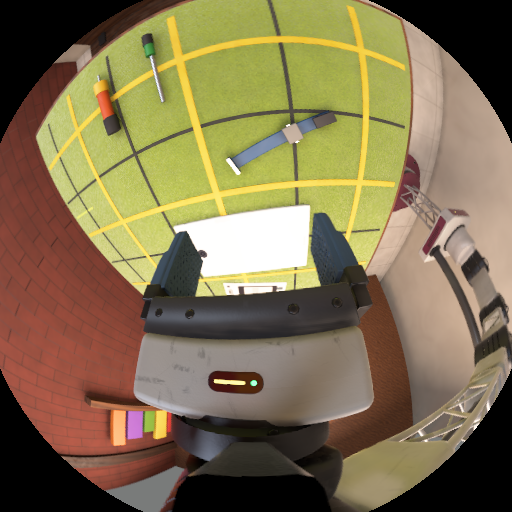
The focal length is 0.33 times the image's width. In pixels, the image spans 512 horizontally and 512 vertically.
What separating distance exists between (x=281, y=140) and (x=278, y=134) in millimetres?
14

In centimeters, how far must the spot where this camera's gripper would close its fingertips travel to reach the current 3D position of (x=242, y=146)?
25.2

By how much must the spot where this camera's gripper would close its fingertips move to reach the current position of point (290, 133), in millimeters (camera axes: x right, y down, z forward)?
(65, -206, 111)

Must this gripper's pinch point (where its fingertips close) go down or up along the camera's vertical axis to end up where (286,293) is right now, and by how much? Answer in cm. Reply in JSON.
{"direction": "down", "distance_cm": 2.8}

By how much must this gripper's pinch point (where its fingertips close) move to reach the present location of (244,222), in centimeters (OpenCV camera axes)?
(-2.5, -7.0, 28.0)

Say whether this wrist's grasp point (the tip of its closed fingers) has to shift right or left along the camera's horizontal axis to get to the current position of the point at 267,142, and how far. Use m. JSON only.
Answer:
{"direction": "right", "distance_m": 0.026}

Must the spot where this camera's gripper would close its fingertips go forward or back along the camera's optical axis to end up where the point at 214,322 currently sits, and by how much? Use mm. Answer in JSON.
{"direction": "back", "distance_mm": 69}

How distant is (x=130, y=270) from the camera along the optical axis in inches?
22.77

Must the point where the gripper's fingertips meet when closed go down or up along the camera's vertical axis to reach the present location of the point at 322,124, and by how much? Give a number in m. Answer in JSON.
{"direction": "up", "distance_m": 0.227}

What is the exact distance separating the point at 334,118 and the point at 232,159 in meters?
0.22

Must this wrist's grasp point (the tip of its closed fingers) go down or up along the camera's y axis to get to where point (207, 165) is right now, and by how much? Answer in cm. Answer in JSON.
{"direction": "up", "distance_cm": 17.5}

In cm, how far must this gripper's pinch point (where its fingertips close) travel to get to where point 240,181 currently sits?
25.8

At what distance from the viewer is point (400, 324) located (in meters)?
1.48

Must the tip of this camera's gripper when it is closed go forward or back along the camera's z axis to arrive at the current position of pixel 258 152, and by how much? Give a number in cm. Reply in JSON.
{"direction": "forward", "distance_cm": 15.5}

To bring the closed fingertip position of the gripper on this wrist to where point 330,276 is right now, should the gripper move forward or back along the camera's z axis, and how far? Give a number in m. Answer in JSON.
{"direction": "back", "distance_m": 0.041}

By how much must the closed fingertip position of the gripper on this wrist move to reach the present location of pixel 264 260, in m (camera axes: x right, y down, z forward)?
(0.030, 0.027, 0.386)

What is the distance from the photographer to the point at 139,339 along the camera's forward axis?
106.1cm

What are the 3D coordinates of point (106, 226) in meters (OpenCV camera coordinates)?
(-0.497, -0.098, 0.399)

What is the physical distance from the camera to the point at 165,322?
64 mm
